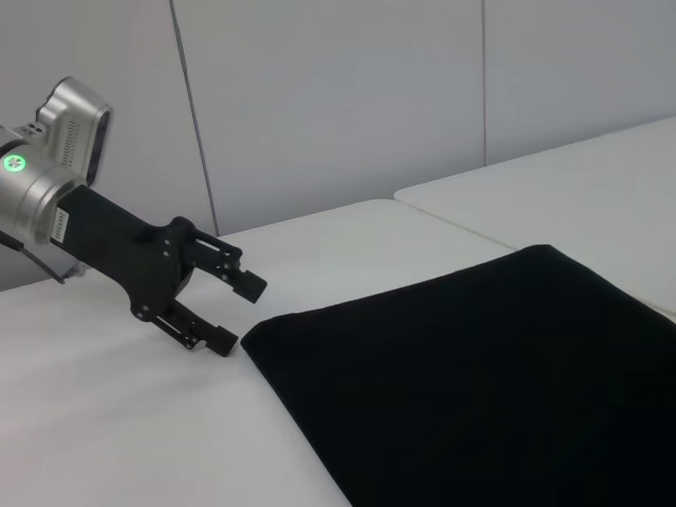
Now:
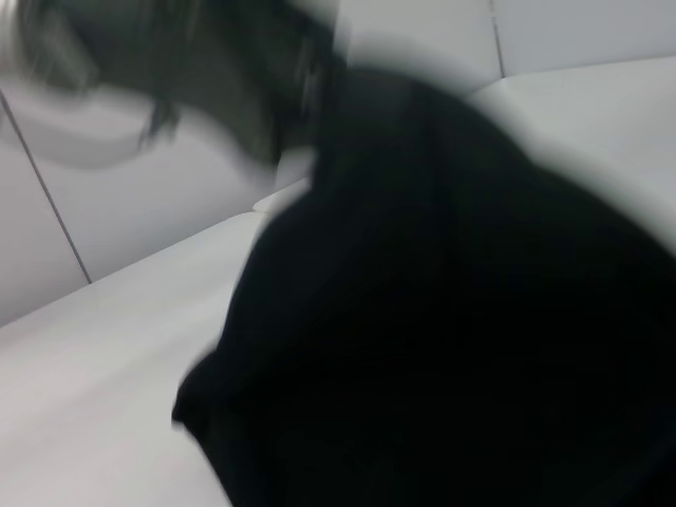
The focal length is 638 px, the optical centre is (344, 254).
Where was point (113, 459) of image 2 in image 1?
[208, 458]
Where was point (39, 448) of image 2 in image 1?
[138, 415]
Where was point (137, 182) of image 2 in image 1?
[286, 143]
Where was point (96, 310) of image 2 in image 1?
hidden
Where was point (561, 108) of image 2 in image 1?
out of view
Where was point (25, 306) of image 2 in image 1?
hidden
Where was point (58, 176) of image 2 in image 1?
[213, 122]
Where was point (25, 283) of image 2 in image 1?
[158, 220]
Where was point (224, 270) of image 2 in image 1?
[354, 262]
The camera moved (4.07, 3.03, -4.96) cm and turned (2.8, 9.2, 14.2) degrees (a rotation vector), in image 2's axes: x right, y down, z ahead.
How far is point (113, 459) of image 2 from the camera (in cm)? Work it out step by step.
In image 1: (208, 458)
Lens distortion: small
Corrected for the turn = (208, 458) rotated by (-2.8, -9.2, -14.2) degrees = (157, 544)
Disparity in y = 544 - 459 = 85 px
Pixels from centre = 544 - 254 = 290 px
Depth = (focal length * move down - pixels from centre * move ahead) / disparity = (638 * 3.03 - 290 * (-4.96)) / 85 = (1933.14 - (-1438.4)) / 85 = 3371.54 / 85 = 39.7 cm
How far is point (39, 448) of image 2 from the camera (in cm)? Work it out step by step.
In image 1: (138, 415)
Lens distortion: small
Corrected for the turn = (138, 415) rotated by (-2.8, -9.2, -14.2) degrees = (69, 523)
Disparity in y = 523 - 448 = 75 px
Pixels from centre = 523 - 254 = 269 px
Depth = (focal length * move down - pixels from centre * move ahead) / disparity = (638 * 3.03 - 269 * (-4.96)) / 75 = (1933.14 - (-1334.24)) / 75 = 3267.38 / 75 = 43.6 cm
